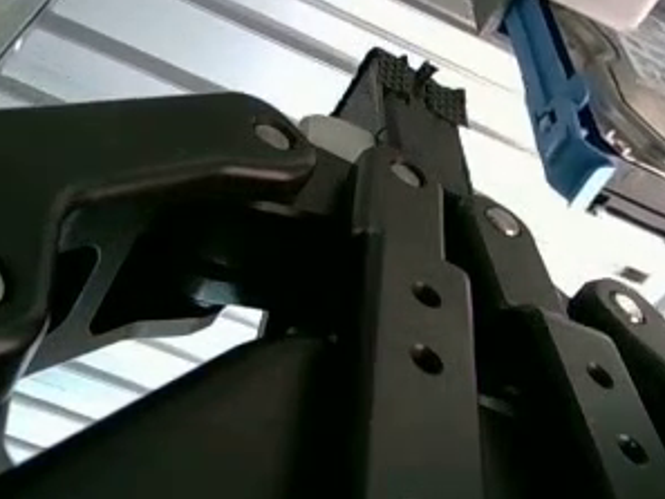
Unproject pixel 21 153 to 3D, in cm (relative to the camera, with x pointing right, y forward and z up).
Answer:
(-3.1, 8.9, 1.0)

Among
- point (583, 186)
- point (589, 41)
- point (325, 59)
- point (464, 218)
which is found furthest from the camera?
point (325, 59)

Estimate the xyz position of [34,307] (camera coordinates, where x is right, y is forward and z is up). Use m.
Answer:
(-0.025, 0.074, -0.005)

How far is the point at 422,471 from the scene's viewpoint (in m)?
0.072

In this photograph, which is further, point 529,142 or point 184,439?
point 529,142

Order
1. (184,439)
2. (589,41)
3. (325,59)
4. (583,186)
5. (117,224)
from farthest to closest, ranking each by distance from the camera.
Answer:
(325,59), (589,41), (583,186), (117,224), (184,439)

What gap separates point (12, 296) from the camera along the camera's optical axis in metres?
0.074

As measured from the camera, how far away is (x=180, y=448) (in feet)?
0.239

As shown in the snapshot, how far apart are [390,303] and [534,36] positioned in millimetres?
221

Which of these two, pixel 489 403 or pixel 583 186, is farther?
pixel 583 186

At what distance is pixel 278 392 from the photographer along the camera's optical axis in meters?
0.083

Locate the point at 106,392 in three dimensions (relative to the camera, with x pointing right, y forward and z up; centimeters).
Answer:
(-12.8, 51.2, -8.1)

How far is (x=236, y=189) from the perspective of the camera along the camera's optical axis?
0.106 metres

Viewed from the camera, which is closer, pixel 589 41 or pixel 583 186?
pixel 583 186

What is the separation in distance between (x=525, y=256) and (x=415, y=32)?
0.867 feet

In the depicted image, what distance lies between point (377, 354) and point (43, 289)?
30mm

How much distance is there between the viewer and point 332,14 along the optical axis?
36.7 centimetres

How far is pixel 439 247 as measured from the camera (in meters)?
0.108

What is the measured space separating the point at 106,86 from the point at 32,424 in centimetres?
23.2

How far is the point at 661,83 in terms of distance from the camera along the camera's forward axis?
0.267 meters

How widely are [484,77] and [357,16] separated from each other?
0.062 metres

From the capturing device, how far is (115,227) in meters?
0.096

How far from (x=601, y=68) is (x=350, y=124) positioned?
0.457ft
